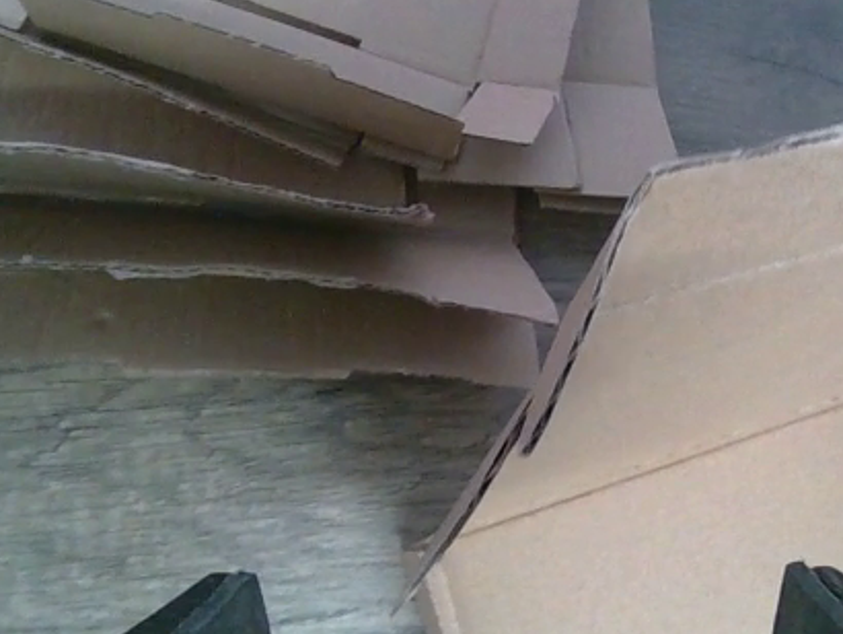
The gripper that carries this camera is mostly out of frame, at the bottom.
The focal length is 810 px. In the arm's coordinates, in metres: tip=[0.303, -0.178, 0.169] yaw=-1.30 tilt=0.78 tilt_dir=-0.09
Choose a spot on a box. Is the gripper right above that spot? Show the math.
Box: pixel (700, 322)
Spot straight below the gripper: (351, 584)
Offset right in the picture ≈ 0.038 m
Offset up in the picture ≈ 0.044 m
Picture right, in the arm's axes = (cos(yaw), sin(yaw)) = (cos(-1.30), sin(-1.30)) = (0.267, -0.964)
Picture up, in the arm's axes = (-sin(yaw), cos(yaw)) = (0.964, 0.267)
Move = offset right * picture right + offset up * picture up = 0.038 * (0.267, -0.964) + 0.044 * (0.964, 0.267) = (0.053, -0.025) m
Target = tip + move = (0.303, -0.178) + (0.053, -0.025) = (0.356, -0.203) m
Distance to move = sqrt(0.053^2 + (-0.025)^2) = 0.059 m
Lined up (within 0.02 m)? 0.059 >= 0.02, so no
